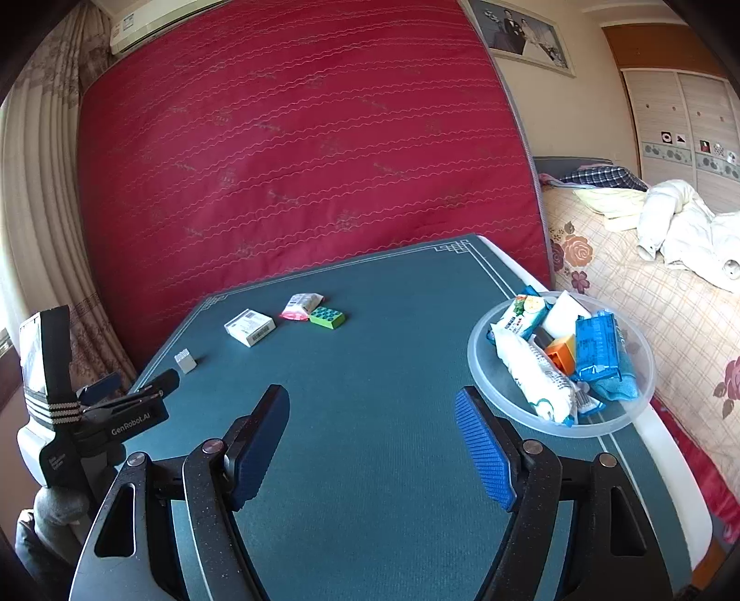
**Question:** Using depth, how far is pixel (201, 360) from pixel (264, 221), in cm? Reply in plain English.
**Answer:** I get 47.4 centimeters.

**Question:** If you stretched a string from pixel (358, 369) straight to pixel (426, 232), how long would it be, in cm? Reply in plain English.
**Answer:** Looks like 54.6 centimeters.

**Question:** Work out how far pixel (225, 123) is from the camera's viewpoint. In cm, please. Reply in plain English.
**Answer:** About 66.5 centimeters from the camera.

**Question:** Is pixel (237, 203) nearer the camera than pixel (161, 449), or is it the reverse? Reply in plain English.
**Answer:** Pixel (161, 449), I think.

**Question:** I want to know how far pixel (201, 360) is from the camera. In cm, please. Reply in plain English.
**Answer:** It's about 46.6 centimeters away.

**Question:** which is nearer, pixel (358, 369) or pixel (426, 232)
Reply in plain English.
**Answer:** Pixel (358, 369) is nearer.

**Question:** Pixel (264, 221) is how far from the camera, in cm? Reply in plain English.
**Answer:** Roughly 77.1 centimeters from the viewpoint.

